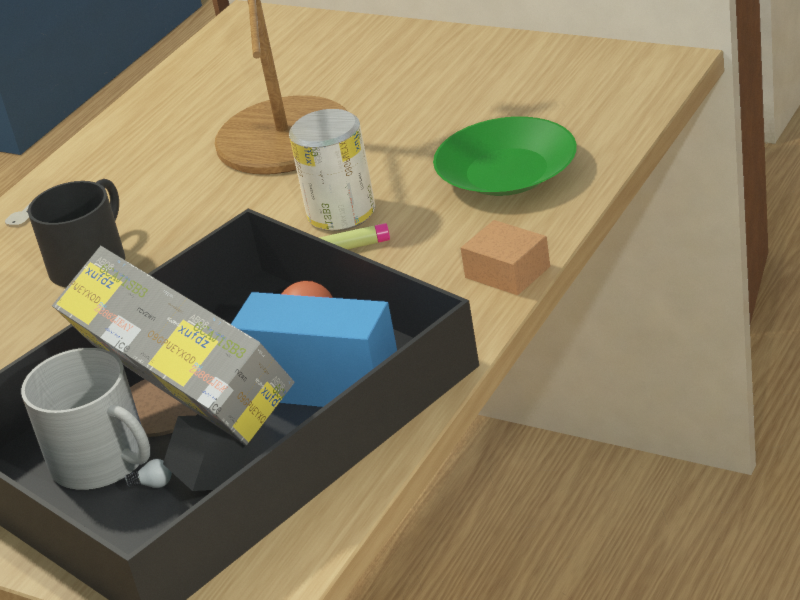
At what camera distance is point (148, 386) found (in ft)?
5.325

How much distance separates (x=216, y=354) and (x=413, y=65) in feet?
2.476

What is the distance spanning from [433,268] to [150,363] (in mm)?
377

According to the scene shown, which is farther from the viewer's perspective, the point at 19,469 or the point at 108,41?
the point at 108,41

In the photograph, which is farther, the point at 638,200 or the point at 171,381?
the point at 638,200

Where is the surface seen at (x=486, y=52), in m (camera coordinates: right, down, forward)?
(0.105, -0.300, 2.085)

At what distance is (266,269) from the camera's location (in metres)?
1.756

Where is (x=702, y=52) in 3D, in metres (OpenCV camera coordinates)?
(0.353, -0.289, 2.003)

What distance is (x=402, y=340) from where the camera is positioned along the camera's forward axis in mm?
1628

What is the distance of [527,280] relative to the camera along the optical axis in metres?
1.668

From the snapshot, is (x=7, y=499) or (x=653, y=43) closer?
(x=7, y=499)

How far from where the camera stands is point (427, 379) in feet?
5.025

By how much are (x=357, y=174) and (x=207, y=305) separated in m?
0.209

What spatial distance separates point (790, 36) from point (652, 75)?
113.8 cm

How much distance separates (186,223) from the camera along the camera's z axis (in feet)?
6.125

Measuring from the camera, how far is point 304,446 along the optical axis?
143.8 centimetres

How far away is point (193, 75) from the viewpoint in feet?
7.069
